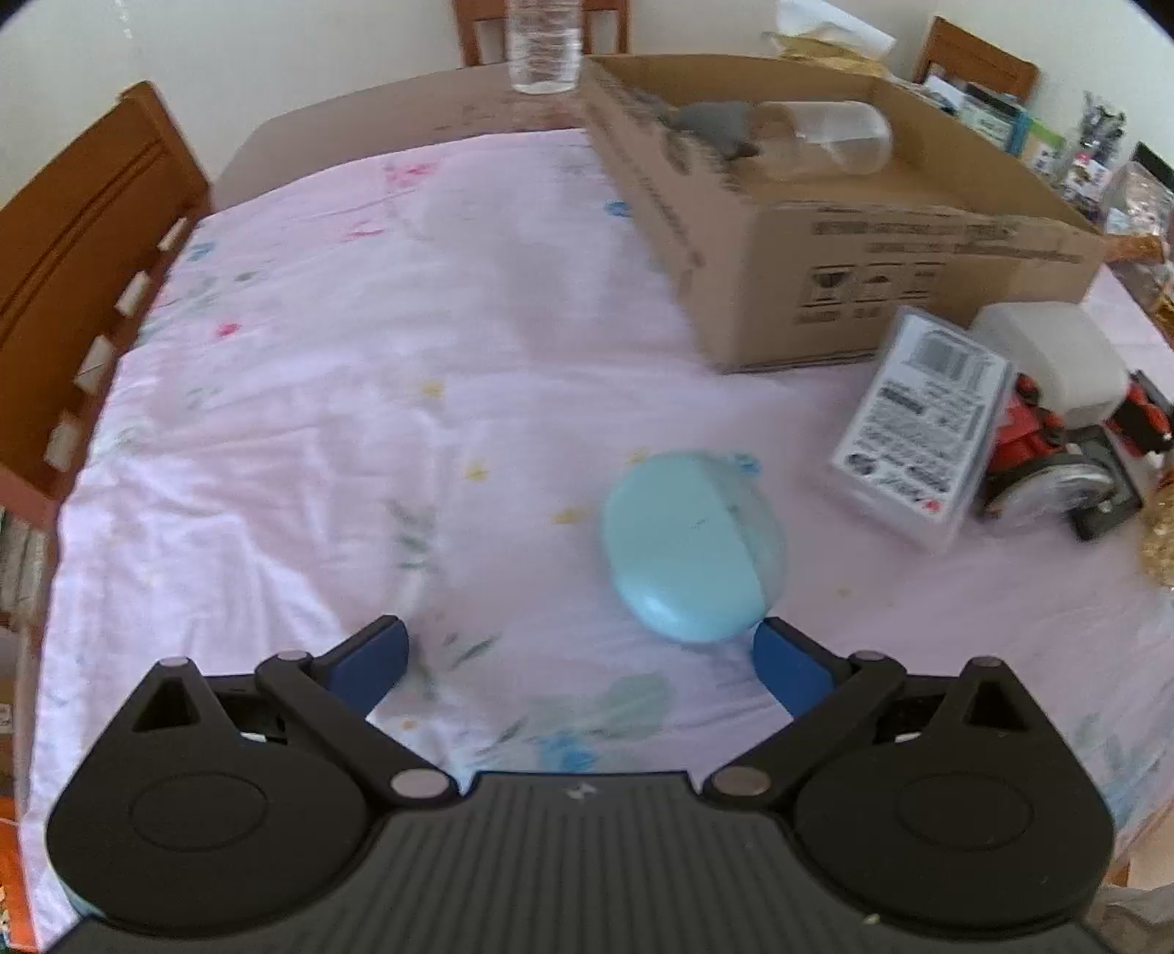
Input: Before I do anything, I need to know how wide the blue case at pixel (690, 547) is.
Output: about 0.049 m
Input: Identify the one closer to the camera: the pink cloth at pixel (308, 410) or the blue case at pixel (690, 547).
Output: the blue case
